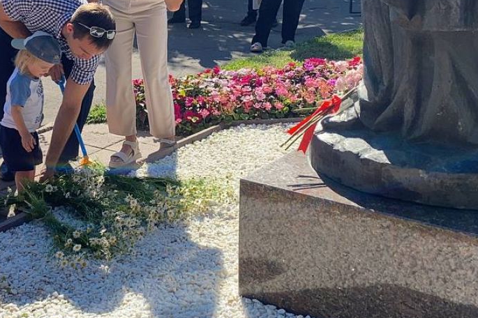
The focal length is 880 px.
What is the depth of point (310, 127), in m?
4.04
